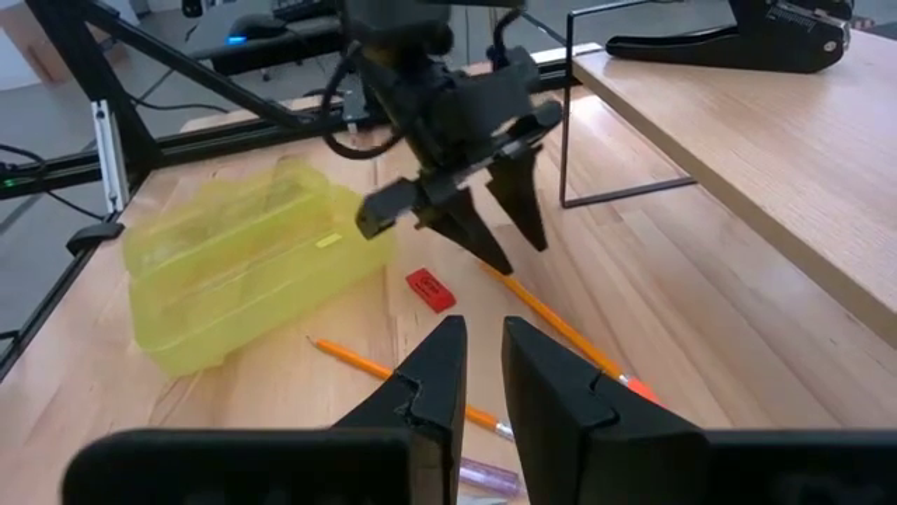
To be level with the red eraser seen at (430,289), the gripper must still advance 25.6 centimeters.
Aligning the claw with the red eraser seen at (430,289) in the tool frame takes 2.3 centimeters to the left and 10.8 centimeters down.
